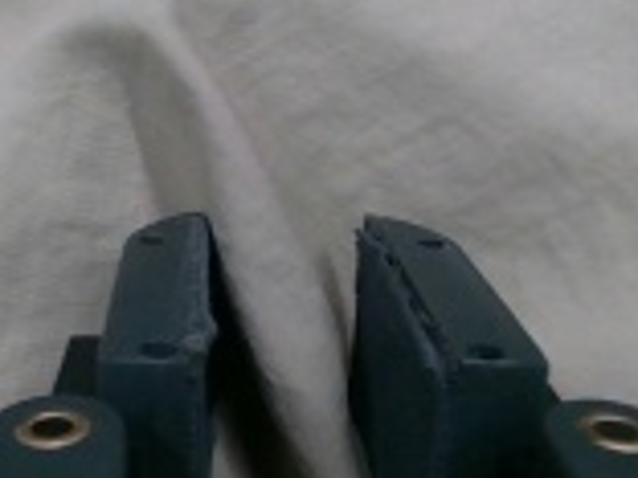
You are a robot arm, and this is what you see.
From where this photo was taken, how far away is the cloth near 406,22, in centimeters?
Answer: 13.1
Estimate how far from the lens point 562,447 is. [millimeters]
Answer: 70
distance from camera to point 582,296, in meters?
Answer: 0.117
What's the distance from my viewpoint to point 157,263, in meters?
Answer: 0.092
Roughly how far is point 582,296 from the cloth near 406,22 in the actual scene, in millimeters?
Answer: 46
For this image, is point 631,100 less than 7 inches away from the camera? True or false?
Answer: true
